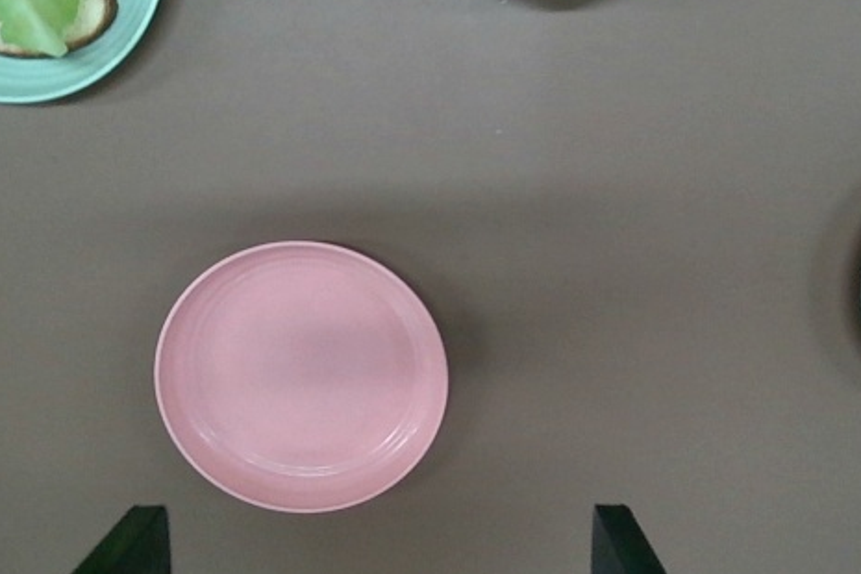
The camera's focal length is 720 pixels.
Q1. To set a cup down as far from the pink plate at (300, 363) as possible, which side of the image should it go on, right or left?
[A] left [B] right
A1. [B]

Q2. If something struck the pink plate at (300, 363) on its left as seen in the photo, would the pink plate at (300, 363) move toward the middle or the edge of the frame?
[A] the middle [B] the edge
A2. [A]

